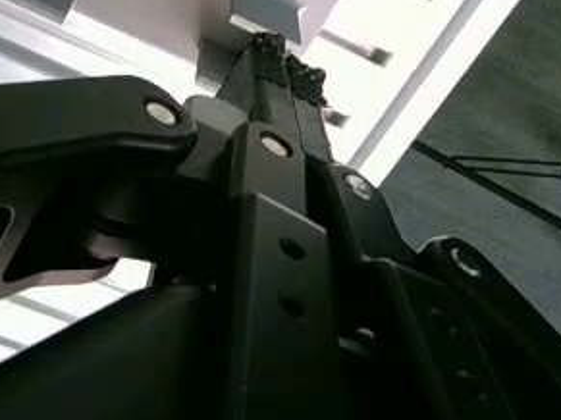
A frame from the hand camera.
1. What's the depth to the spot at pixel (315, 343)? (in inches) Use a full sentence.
The spot at pixel (315, 343) sits 3.2 in from the camera.
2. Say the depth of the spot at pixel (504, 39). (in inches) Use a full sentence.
The distance between the lens and the spot at pixel (504, 39) is 51.0 in.
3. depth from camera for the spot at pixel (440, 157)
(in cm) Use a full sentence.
Along the camera's viewing axis, the spot at pixel (440, 157) is 128.9 cm out.
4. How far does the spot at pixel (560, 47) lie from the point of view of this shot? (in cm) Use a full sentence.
The distance from the camera to the spot at pixel (560, 47) is 131.0 cm.
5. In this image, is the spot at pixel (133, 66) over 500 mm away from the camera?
no
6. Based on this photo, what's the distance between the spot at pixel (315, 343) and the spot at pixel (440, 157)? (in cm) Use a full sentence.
The vector from the spot at pixel (315, 343) to the spot at pixel (440, 157) has a length of 123.9 cm.
